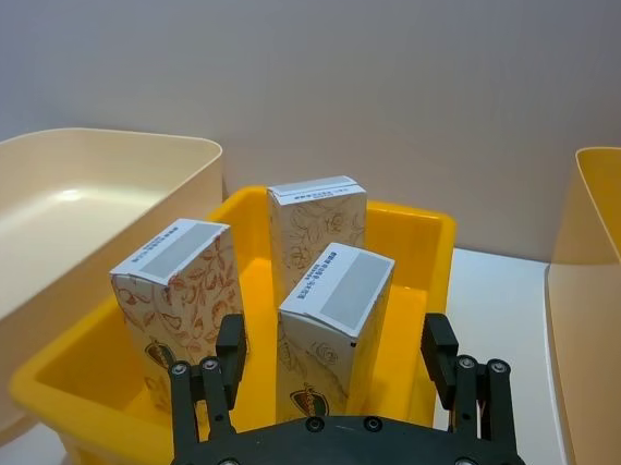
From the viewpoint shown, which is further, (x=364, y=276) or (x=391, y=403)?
(x=391, y=403)

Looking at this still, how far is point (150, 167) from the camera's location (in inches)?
19.21

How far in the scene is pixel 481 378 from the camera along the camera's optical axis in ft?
0.47

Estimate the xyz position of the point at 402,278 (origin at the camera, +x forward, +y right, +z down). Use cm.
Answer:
(35.2, 7.6, 3.8)

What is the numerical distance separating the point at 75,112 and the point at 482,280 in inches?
19.10

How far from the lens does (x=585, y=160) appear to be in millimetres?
323

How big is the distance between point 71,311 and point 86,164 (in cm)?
31.6

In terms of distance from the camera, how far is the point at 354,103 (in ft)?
1.29

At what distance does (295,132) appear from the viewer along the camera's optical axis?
0.43 m

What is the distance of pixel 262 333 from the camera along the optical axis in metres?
0.31

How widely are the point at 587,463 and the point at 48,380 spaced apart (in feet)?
0.85

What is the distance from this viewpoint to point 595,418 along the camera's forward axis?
0.663 ft

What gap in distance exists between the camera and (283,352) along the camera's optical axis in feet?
0.61

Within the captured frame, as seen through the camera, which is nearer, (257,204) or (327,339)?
(327,339)

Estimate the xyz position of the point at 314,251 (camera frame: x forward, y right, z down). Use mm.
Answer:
(289, 3, 13)

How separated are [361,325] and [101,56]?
43.8 centimetres

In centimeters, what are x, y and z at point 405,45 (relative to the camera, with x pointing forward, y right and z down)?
(35.7, 7.9, -15.5)

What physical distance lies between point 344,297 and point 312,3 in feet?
0.94

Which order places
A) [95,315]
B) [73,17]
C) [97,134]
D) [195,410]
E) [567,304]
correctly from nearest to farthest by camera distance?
[195,410]
[95,315]
[567,304]
[73,17]
[97,134]

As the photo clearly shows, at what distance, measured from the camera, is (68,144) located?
1.644 feet

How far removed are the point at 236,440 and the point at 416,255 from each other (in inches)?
9.83

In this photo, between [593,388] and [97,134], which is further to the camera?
[97,134]

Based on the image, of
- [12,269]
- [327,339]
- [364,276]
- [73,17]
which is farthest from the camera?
[73,17]
